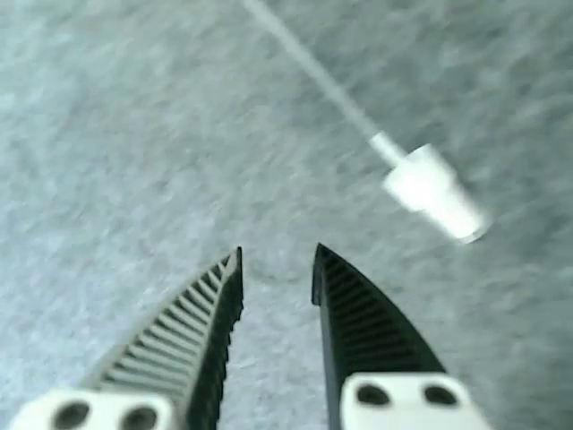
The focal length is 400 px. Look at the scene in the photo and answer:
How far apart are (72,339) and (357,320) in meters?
0.20

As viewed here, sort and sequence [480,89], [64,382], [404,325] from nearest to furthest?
[404,325], [480,89], [64,382]

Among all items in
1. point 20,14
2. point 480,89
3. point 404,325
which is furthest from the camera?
point 20,14

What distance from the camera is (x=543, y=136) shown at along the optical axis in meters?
0.17

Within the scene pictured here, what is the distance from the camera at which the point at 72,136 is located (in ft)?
0.67

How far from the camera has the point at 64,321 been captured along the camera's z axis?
0.23m

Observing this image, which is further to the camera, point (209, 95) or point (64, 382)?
point (64, 382)

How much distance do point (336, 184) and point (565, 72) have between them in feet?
0.34

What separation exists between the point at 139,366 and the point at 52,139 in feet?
0.55

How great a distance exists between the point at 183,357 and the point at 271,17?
0.15m

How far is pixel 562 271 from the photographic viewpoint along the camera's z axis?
17.9 centimetres

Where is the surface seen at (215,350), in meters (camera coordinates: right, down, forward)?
(-0.017, 0.032, 0.097)

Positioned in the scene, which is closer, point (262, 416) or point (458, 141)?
point (458, 141)

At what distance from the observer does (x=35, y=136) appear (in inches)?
8.19

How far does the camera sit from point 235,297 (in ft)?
0.41

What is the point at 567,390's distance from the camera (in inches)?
7.45

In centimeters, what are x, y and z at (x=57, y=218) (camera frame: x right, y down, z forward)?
(-12.1, 0.1, 21.6)

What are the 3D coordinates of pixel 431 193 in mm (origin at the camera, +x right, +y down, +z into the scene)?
(64, -10, 177)

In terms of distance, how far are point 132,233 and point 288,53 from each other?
119 millimetres

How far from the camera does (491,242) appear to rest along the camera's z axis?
18.1 cm

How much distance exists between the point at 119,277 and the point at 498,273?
0.19 meters

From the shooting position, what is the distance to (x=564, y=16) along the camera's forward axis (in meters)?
0.16
